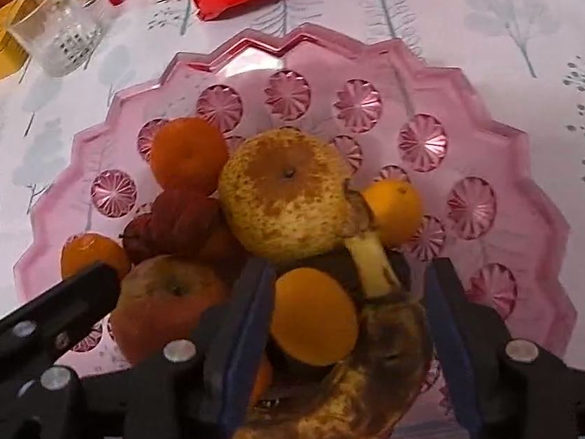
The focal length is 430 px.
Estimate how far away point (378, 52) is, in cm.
22.2
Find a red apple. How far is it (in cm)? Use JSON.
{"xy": [164, 297], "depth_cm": 17.5}
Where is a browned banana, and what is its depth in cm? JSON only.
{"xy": [339, 404], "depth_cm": 14.6}
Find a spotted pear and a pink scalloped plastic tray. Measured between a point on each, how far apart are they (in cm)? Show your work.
Spotted pear: at (288, 196), depth ~ 19.1 cm
Pink scalloped plastic tray: at (455, 143), depth ~ 20.6 cm
Offset across the image ~ 8.3 cm
Depth offset = 20.6 - 19.1 = 1.5 cm
Straight-line distance = sqrt(offset across the image**2 + depth offset**2) = sqrt(8.3**2 + 1.5**2) = 8.4 cm
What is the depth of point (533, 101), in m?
0.27
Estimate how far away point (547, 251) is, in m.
0.16
